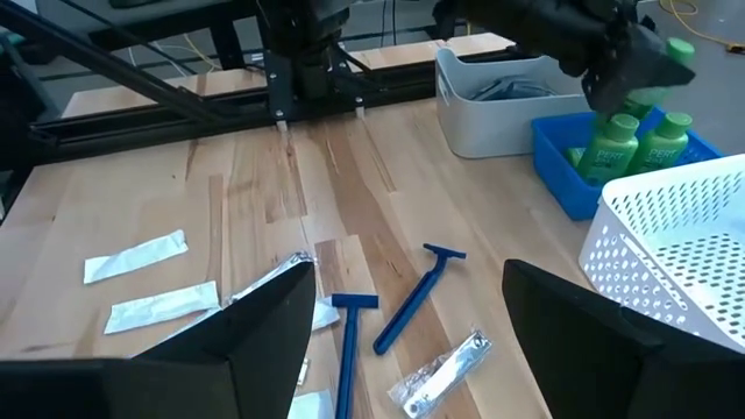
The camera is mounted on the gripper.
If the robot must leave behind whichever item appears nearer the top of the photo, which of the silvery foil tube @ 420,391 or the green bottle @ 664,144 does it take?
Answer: the silvery foil tube
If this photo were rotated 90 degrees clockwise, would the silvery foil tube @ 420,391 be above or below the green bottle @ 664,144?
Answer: above
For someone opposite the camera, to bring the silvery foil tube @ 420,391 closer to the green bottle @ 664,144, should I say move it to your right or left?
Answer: left
